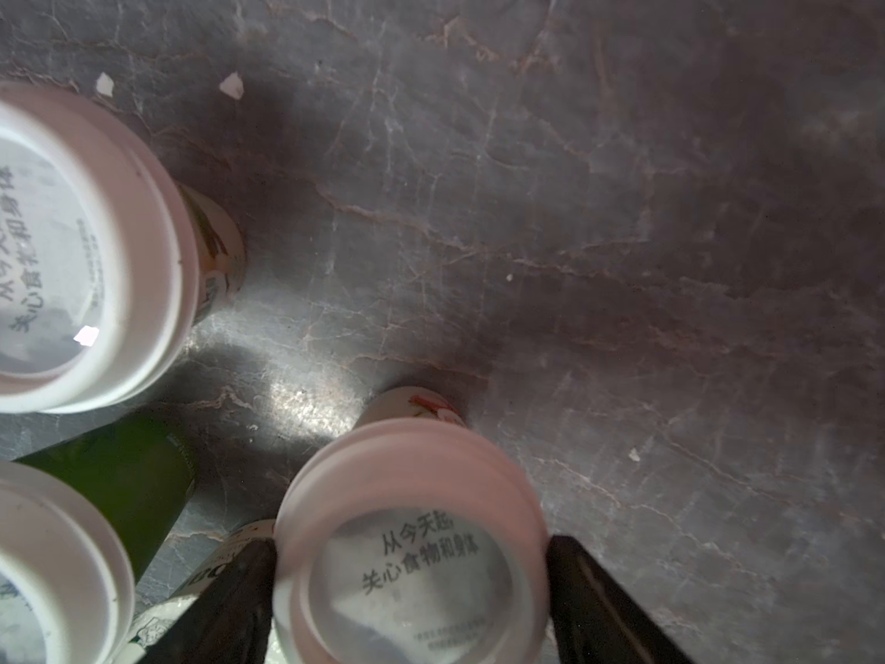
Input: What is the depth gap between the gripper fingertips and the small white-lidded yogurt cup at pixel (44,266), along the approach direction only, in centimeters?
Output: 3.1
Input: Work out how much the end effector should move sideways and vertically to point at the small white-lidded yogurt cup at pixel (44,266). Give it in centimeters.
Output: 9.1 left and 6.0 up
